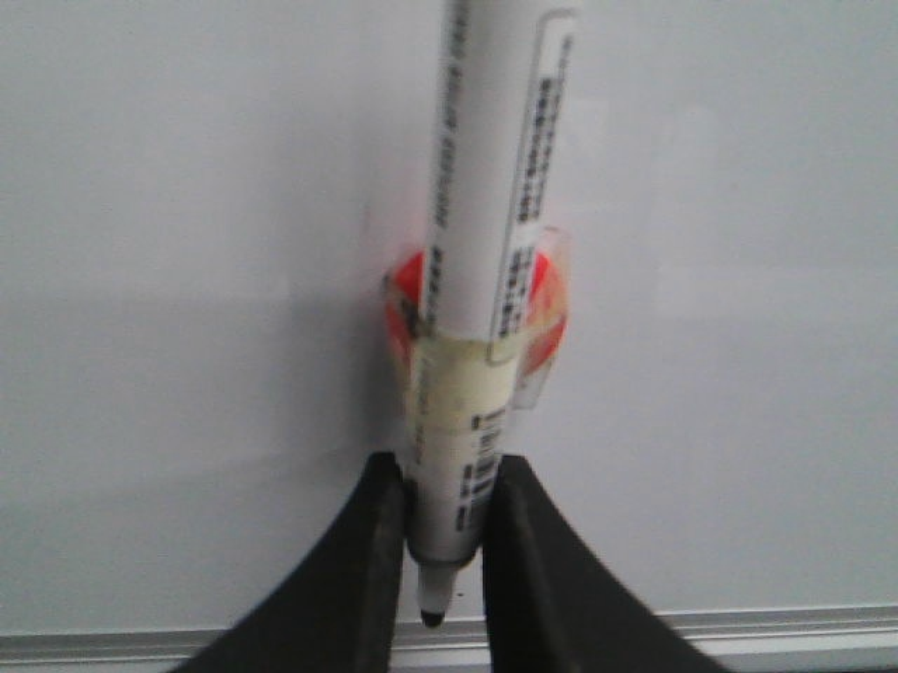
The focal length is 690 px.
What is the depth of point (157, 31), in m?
0.10
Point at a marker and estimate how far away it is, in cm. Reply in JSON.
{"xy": [507, 48], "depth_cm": 7.2}
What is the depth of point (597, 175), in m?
0.11
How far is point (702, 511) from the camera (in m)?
0.15
